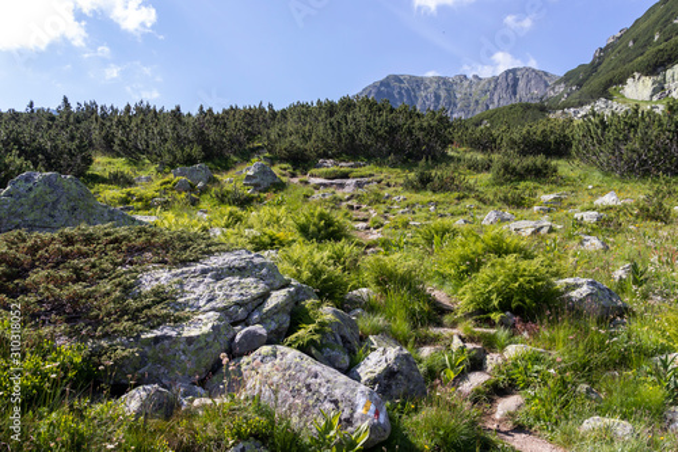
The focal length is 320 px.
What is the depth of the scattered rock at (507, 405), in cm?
377.0
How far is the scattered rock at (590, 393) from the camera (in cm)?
371.5
